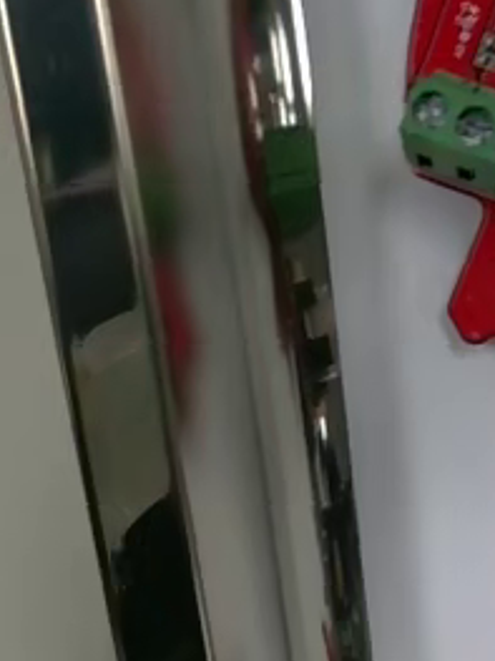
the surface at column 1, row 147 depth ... 5.5 inches
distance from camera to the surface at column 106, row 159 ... 4.0 inches
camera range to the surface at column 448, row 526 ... 5.1 inches
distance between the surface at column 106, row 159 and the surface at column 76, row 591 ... 2.8 inches
